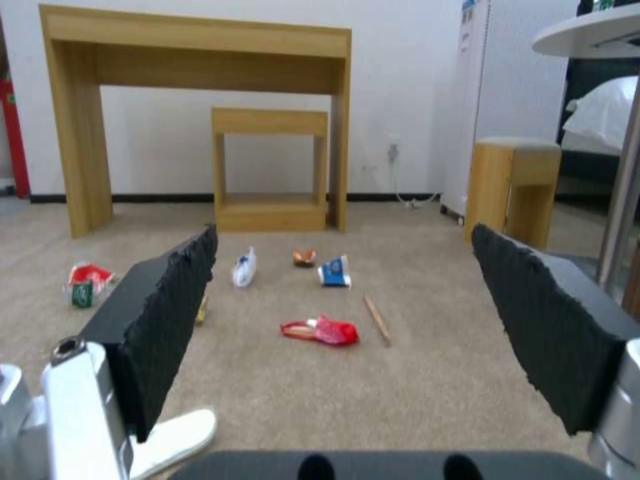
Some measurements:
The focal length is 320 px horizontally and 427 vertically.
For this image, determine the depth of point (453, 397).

Roughly 737 millimetres from the viewpoint.

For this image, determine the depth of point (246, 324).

Roughly 956 millimetres from the viewpoint.

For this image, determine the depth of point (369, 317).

Roughly 1012 millimetres from the viewpoint.

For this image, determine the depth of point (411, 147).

Roughly 2330 millimetres from the viewpoint.

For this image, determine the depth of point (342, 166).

Roughly 1634 millimetres from the viewpoint.

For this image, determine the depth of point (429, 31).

Roughly 2194 millimetres from the viewpoint.

